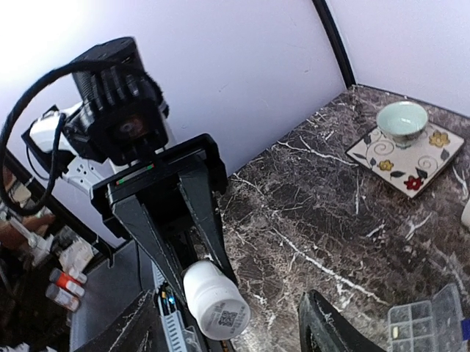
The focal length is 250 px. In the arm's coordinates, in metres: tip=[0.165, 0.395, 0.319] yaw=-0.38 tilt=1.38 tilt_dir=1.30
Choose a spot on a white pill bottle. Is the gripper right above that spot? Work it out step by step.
White pill bottle: at (221, 312)
Where the gripper would land: (250, 317)
Offset right in the image ≈ -0.011 m
Offset up in the image ≈ 0.002 m
Image right, in the arm's axes = (cos(yaw), sin(yaw)) = (cos(-0.38), sin(-0.38)) = (0.929, -0.371)
Image up, in the arm's axes = (-sin(yaw), cos(yaw)) = (0.371, 0.929)
Move = offset right × image right + offset up × image up = -0.011 × (0.929, -0.371) + 0.002 × (0.371, 0.929) = (-0.009, 0.006) m
Goal = tip + move = (0.165, 0.395) + (-0.009, 0.006) = (0.156, 0.401) m
Distance to move = √((-0.009)² + 0.006²) = 0.011 m
Lined up (within 0.02 m)? 0.011 < 0.02, so yes
